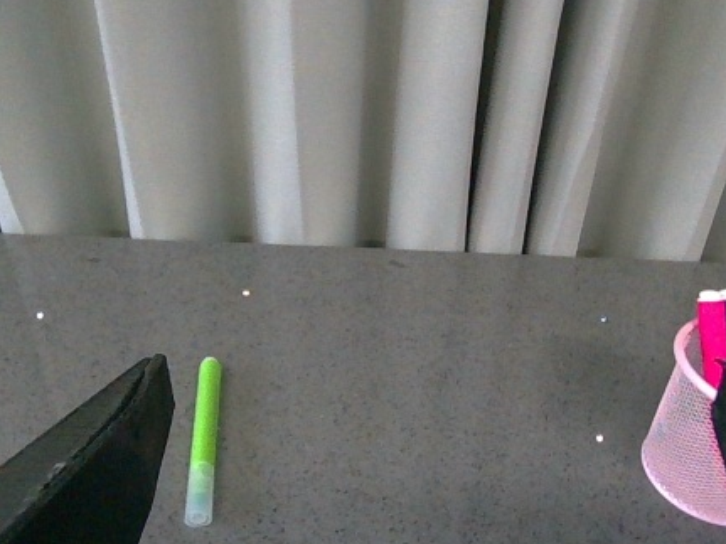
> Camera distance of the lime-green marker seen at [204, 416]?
45.4 cm
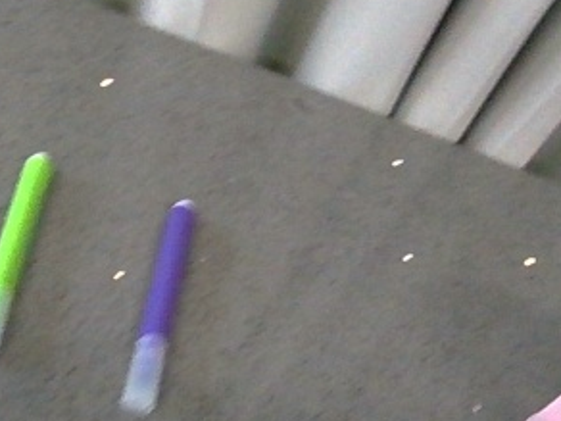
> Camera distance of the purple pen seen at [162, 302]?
39.2 cm
